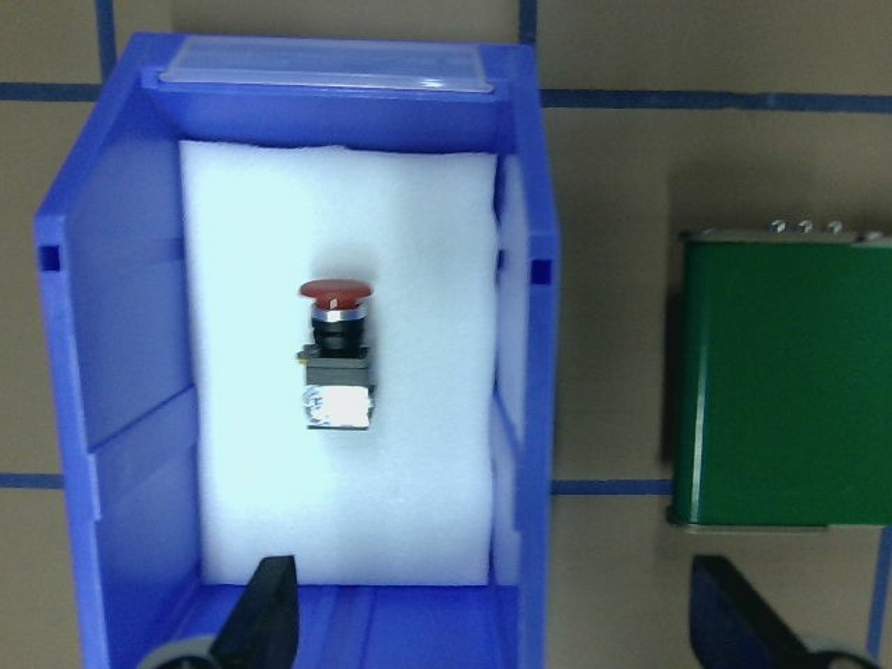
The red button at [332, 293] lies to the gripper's left.
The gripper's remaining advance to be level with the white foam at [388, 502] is 0.213 m.
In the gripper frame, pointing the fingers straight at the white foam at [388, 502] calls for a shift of 0.050 m to the left and 0.064 m down.
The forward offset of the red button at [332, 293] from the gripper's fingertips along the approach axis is 0.174 m.
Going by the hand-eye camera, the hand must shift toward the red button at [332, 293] up.
